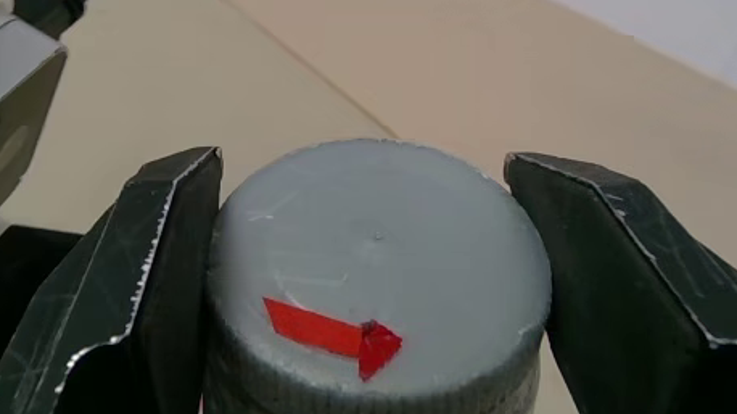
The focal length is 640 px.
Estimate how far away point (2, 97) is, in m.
0.102
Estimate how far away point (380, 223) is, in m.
0.086
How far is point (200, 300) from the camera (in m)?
0.079
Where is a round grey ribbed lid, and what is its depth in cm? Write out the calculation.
Pixel: (387, 232)
Opposite edges: (209, 291), (549, 291)
Apparent size = 549 - 209 = 340 px
True size ≈ 4.2 cm
Distance from the camera = focal length × true size / apparent size = 640 × 4.2 / 340 = 7.9 cm
